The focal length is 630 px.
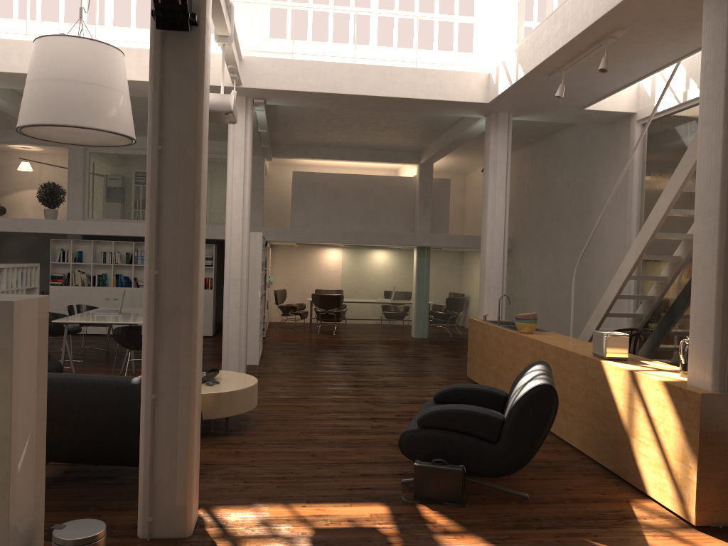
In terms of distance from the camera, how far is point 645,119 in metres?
11.0

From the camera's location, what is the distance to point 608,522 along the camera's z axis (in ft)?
18.0

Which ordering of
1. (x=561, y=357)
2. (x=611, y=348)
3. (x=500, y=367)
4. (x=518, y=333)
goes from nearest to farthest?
(x=611, y=348), (x=561, y=357), (x=518, y=333), (x=500, y=367)

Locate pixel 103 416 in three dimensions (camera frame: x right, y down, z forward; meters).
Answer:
(-2.23, 1.23, 5.40)

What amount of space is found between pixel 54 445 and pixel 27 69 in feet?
22.7

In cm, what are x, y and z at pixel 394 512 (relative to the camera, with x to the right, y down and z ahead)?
(27, 210, 553)

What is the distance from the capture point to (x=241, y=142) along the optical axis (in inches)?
435

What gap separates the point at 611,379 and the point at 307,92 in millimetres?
6726

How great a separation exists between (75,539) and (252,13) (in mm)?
9891

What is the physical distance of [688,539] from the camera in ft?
17.0

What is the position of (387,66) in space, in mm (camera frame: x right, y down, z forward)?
(390, -3485, 10640)

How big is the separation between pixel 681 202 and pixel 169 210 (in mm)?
8405

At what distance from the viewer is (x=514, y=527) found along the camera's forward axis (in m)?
5.31

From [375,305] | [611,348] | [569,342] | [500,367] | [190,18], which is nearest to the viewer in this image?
[190,18]

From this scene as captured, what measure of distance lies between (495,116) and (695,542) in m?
8.28

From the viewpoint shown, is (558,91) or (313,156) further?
(313,156)

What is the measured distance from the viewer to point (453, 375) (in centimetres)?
1243

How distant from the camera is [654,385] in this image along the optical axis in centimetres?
602

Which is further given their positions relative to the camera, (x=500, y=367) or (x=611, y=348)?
(x=500, y=367)

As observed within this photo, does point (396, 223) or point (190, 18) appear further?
point (396, 223)

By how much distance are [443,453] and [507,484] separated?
2.82 feet

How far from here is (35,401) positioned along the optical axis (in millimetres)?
3934

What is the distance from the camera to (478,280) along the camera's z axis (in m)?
17.7
